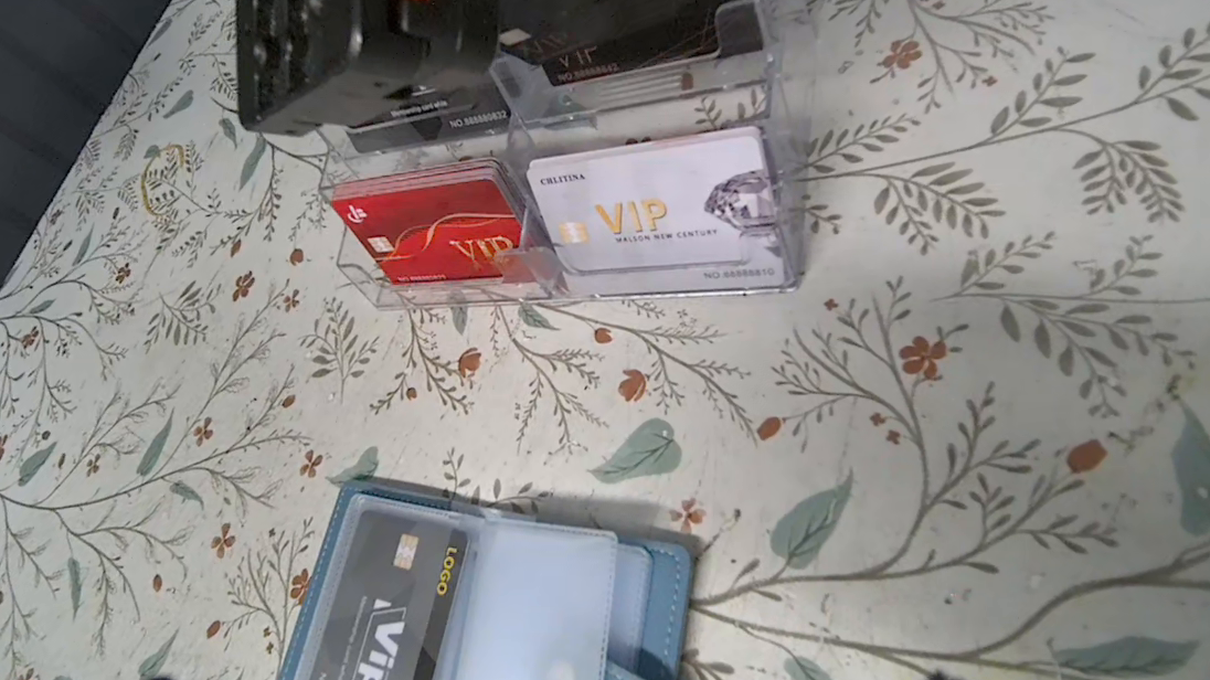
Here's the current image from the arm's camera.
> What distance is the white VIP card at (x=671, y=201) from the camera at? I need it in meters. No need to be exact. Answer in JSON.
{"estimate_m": 0.26}
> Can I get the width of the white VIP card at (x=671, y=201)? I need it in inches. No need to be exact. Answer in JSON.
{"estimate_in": 2}
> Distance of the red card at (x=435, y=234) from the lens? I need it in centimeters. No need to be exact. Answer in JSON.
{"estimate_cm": 31}
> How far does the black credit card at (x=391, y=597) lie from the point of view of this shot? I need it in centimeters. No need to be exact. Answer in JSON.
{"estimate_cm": 27}
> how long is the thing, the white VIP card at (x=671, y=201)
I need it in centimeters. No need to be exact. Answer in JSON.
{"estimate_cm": 8}
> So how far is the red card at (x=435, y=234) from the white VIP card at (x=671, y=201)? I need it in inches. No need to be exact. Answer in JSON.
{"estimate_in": 4}
